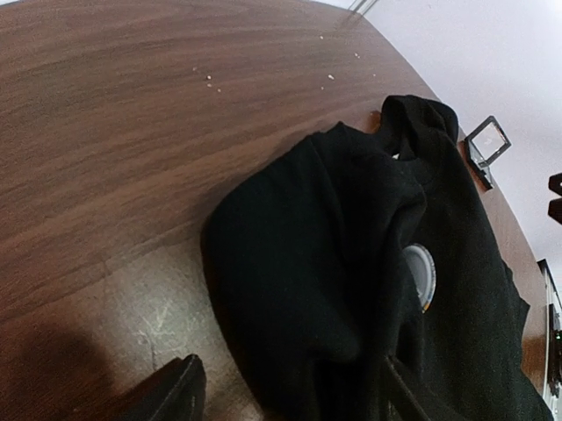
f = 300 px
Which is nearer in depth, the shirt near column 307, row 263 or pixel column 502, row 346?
The shirt near column 307, row 263.
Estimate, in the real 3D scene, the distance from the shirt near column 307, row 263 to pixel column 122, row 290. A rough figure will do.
Around 87 millimetres.
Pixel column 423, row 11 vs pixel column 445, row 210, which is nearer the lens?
Pixel column 445, row 210.
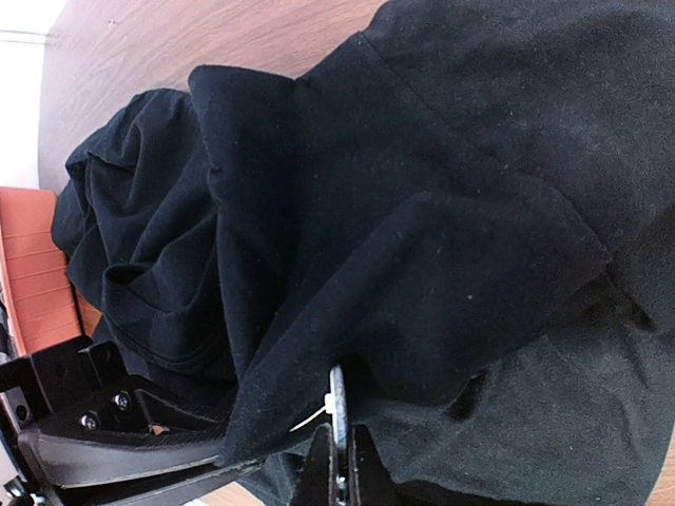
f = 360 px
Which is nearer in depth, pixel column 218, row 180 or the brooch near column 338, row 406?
The brooch near column 338, row 406.
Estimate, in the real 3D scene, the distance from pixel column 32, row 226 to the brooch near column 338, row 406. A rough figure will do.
Around 467 millimetres.
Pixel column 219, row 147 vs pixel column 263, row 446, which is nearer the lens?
Pixel column 263, row 446.
